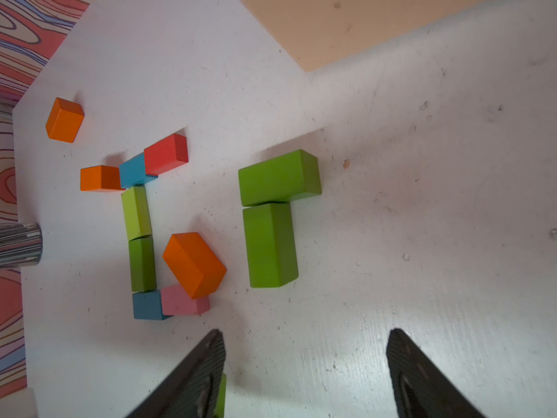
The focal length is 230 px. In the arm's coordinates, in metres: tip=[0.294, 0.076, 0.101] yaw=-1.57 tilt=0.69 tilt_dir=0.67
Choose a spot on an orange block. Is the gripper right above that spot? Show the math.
Orange block: at (197, 269)
Where the gripper would land: (364, 287)
Gap right in the image ≈ -0.150 m
Gap up in the image ≈ 0.003 m
Image right, in the arm's axes = (cos(yaw), sin(yaw)) = (cos(-1.57), sin(-1.57)) = (0.001, -1.000)
Image up, in the arm's axes = (-sin(yaw), cos(yaw)) = (1.000, 0.001)
Move = gap right × image right + gap up × image up = -0.150 × (0.001, -1.000) + 0.003 × (1.000, 0.001) = (0.003, 0.150) m
Target = tip + move = (0.294, 0.076) + (0.003, 0.150) = (0.297, 0.226) m
Length of the move = √(0.003² + 0.150²) = 0.150 m
Lined up (within 0.02 m)? 0.150 ≥ 0.02, so no
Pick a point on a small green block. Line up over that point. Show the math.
Small green block: at (135, 201)
Where the gripper would land: (364, 287)
Gap right in the image ≈ -0.287 m
Gap up in the image ≈ 0.068 m
Image right, in the arm's axes = (cos(yaw), sin(yaw)) = (cos(-1.57), sin(-1.57)) = (0.001, -1.000)
Image up, in the arm's axes = (-sin(yaw), cos(yaw)) = (1.000, 0.001)
Move = gap right × image right + gap up × image up = -0.287 × (0.001, -1.000) + 0.068 × (1.000, 0.001) = (0.068, 0.287) m
Target = tip + move = (0.294, 0.076) + (0.068, 0.287) = (0.362, 0.363) m
Length of the move = √(0.068² + 0.287²) = 0.295 m
Lined up before the move (within 0.02 m)? 0.295 ≥ 0.02, so no
